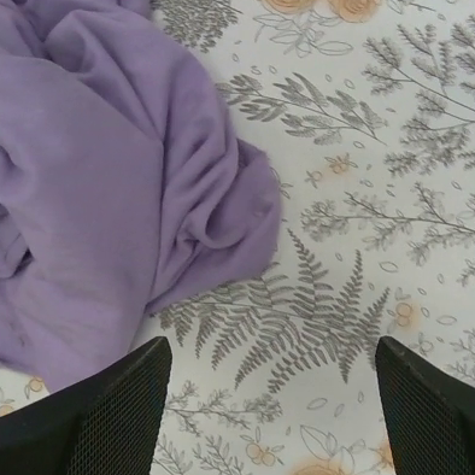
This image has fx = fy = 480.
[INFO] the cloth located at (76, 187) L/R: left
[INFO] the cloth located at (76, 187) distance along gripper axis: 9 centimeters
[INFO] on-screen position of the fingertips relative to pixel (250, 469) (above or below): above
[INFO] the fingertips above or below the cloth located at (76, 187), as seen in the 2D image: below
